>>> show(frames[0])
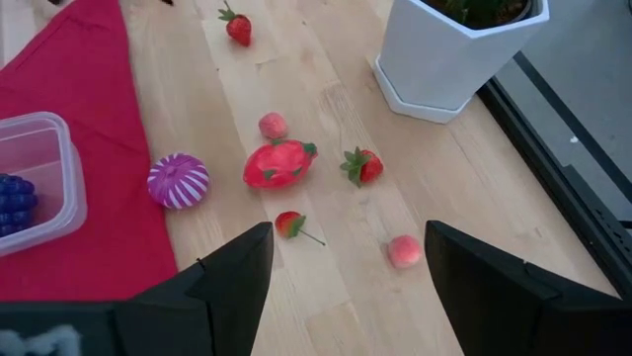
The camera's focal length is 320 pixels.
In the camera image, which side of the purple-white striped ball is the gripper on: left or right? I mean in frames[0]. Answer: right
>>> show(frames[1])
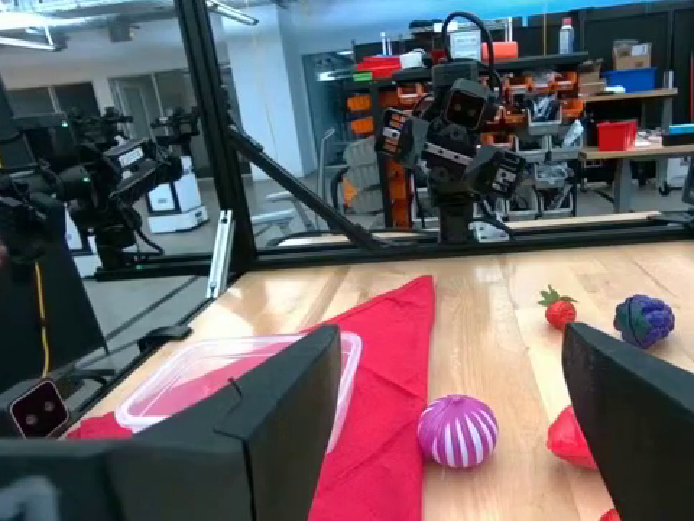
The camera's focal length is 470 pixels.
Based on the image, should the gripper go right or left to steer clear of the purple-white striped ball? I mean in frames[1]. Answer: left
